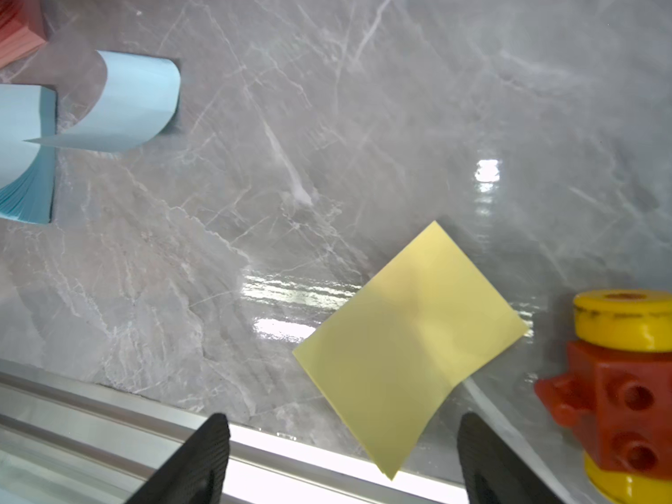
Input: in this photo, which way does the curled yellow page at (429, 321) have to slide to end up at the blue page at (132, 111): right or left?
Output: left
Input: For the blue page at (132, 111) to reach the curled yellow page at (429, 321), which vertical direction in the image does it need to move?
Output: down
Input: Is the curled yellow page at (429, 321) thinner than 30 mm in width?
Output: no
